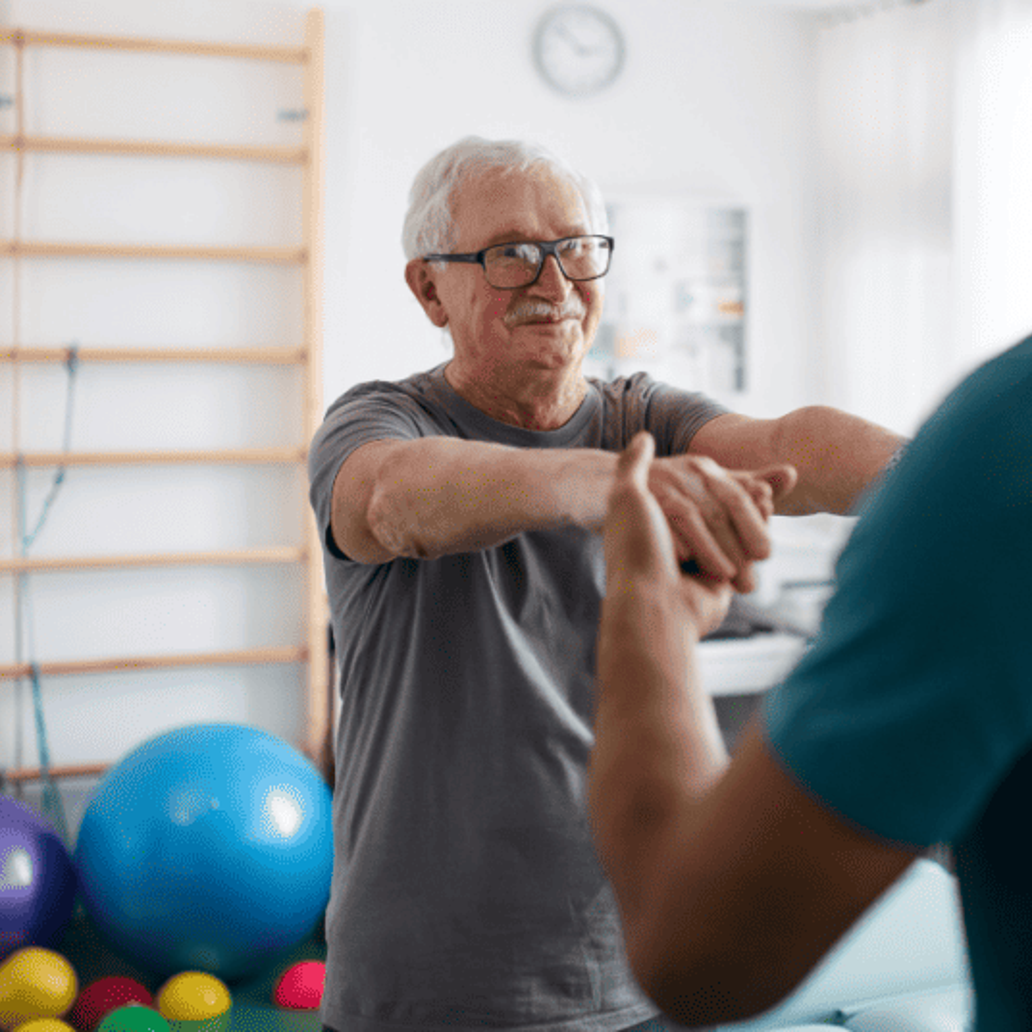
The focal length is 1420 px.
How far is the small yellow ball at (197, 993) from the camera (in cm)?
348.2
